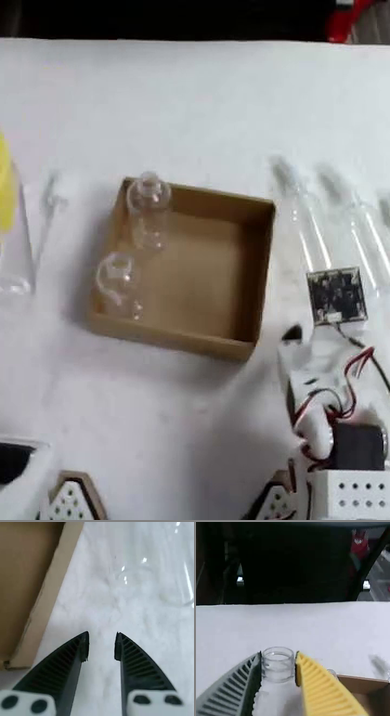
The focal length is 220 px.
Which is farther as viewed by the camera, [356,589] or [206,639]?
[356,589]

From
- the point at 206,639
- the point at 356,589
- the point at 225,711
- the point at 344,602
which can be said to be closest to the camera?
the point at 225,711

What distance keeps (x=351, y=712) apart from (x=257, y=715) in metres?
0.342

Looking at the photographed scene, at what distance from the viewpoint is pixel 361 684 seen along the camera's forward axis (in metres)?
0.390

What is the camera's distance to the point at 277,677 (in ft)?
0.408

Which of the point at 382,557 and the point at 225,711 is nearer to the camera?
the point at 225,711

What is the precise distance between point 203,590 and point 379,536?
1150mm

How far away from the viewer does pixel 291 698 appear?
0.410 m

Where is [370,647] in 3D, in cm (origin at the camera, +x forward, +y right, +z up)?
(49.8, 17.4, -6.4)

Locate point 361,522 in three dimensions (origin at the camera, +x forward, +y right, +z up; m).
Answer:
(0.498, 0.157, 0.222)

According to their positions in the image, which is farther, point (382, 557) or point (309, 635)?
point (382, 557)

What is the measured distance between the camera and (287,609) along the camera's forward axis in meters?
0.559

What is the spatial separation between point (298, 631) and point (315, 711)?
1.412 feet

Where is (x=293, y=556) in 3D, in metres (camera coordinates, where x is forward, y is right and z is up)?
(0.631, 0.001, 0.184)

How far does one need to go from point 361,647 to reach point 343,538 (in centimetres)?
29.5

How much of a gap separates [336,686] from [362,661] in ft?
1.316

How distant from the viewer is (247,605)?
559mm

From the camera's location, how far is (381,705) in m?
0.392

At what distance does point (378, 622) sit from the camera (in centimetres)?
54.8

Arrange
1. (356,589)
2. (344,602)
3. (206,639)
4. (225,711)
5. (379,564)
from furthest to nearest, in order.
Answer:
(379,564) > (356,589) > (344,602) > (206,639) > (225,711)

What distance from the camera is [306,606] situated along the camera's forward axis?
1.876 feet

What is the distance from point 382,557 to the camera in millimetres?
2014

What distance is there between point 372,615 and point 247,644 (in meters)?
0.321
